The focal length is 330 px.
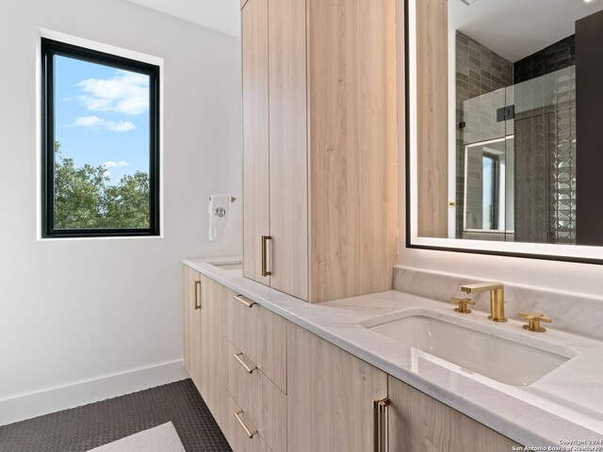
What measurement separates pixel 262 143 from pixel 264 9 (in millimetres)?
583

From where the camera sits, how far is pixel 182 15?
7.70 feet

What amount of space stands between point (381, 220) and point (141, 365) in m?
1.99

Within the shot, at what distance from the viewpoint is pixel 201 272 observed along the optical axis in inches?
76.7

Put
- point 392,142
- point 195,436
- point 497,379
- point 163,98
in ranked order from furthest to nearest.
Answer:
1. point 163,98
2. point 195,436
3. point 392,142
4. point 497,379

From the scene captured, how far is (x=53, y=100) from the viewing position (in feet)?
6.91

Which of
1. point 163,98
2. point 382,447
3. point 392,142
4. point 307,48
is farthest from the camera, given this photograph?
point 163,98

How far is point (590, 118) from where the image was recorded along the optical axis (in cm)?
88

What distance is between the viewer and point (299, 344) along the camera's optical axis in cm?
98

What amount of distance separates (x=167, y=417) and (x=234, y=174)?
172 centimetres

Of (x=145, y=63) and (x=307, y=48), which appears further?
(x=145, y=63)

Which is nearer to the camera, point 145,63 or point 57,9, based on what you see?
point 57,9

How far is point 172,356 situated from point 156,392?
0.80 feet

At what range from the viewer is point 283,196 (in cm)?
130

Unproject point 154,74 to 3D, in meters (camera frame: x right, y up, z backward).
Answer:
(-1.09, 1.13, -2.43)

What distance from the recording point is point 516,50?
41.1 inches

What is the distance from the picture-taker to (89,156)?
7.31ft

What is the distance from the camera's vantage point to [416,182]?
4.31 feet

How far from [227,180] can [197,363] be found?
1.35 m

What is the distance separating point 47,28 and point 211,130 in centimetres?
111

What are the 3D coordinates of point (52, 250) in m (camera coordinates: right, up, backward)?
(-1.54, -0.15, -2.01)

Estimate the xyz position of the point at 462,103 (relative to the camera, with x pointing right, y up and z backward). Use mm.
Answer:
(601, 460, -1217)
